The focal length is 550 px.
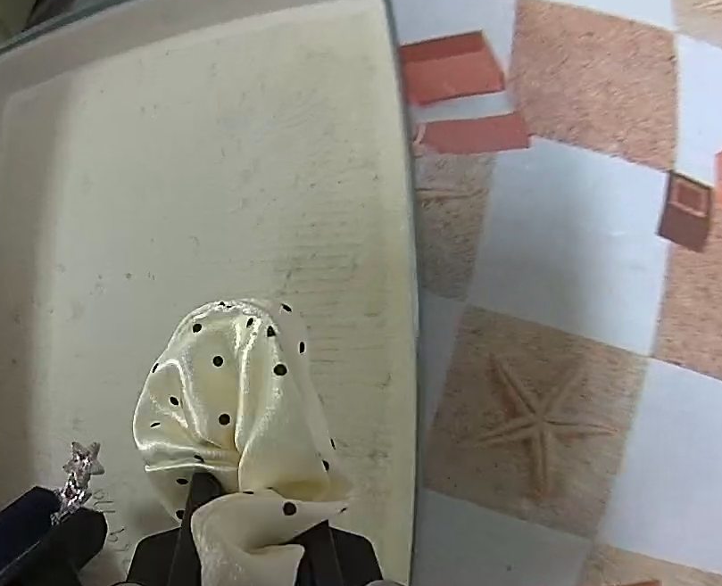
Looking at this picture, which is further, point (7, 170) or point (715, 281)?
point (7, 170)

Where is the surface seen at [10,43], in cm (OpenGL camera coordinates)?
(-15.6, 12.5, -20.2)

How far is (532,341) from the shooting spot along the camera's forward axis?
0.17 m

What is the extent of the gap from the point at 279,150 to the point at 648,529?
0.614 feet

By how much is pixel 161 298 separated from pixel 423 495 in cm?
11.9

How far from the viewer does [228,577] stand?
8.1 centimetres

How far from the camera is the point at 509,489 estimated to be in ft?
0.55

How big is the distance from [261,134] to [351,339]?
0.280ft

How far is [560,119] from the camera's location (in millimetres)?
183

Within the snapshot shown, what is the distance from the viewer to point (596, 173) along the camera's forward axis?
0.18 m

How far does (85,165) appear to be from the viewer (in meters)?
0.22

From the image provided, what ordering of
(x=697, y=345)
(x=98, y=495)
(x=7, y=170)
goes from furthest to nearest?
(x=7, y=170), (x=98, y=495), (x=697, y=345)

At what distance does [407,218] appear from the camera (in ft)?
0.51

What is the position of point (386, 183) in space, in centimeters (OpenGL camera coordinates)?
(1.0, 3.8, -18.9)

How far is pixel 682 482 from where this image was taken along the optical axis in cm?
15.6

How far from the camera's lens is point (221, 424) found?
4.40 inches

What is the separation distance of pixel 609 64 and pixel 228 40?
6.07 inches

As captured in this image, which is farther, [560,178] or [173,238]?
[173,238]

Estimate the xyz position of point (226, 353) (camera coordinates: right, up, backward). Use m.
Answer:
(-0.029, -0.013, -0.117)

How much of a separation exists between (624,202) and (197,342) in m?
0.15

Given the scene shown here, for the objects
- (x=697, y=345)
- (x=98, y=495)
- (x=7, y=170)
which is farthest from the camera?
(x=7, y=170)

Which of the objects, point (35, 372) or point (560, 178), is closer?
point (560, 178)
